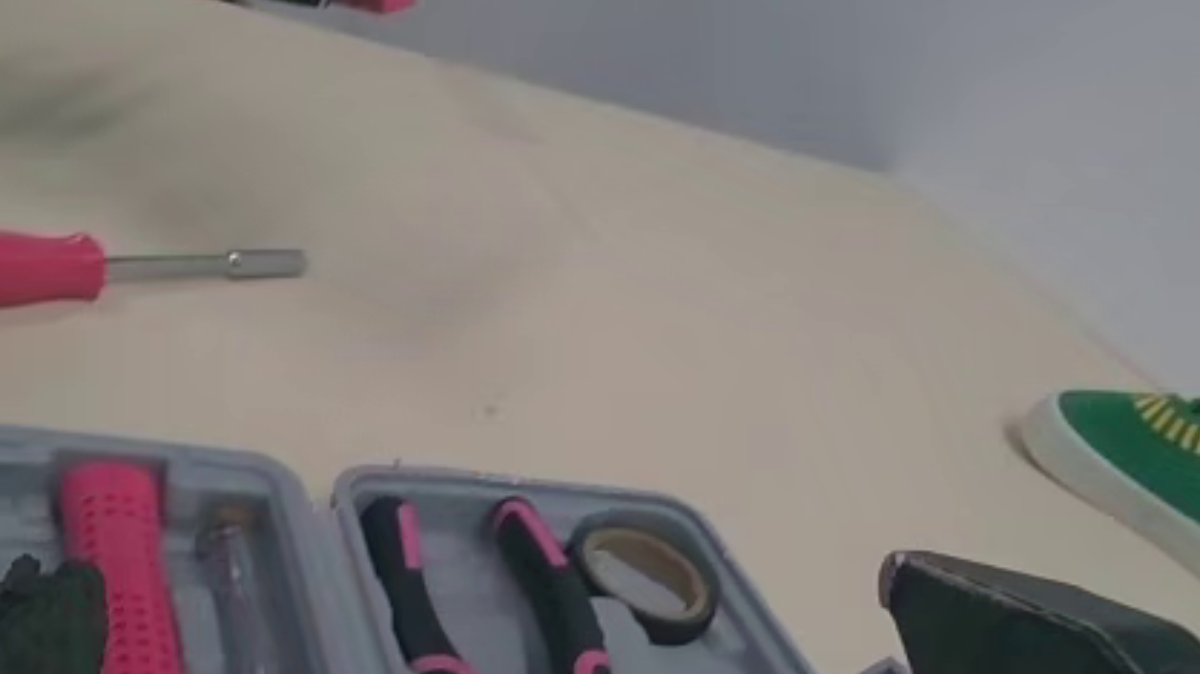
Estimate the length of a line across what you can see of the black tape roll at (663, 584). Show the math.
True size ≈ 4.4 cm
Edge pixels: (586, 521), (708, 621)
Size in pixels = sqrt((708 - 586)^2 + (621 - 521)^2) = 158 px
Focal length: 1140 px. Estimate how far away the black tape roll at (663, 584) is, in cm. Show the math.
Depth = focal length * true size / size in pixels = 1140 * 4.4 / 158 = 31.7 cm
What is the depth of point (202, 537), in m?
0.27
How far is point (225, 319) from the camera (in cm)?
37.9
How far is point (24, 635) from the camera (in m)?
0.08
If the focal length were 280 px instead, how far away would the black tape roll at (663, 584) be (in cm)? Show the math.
Depth = focal length * true size / size in pixels = 280 * 4.4 / 158 = 7.8 cm
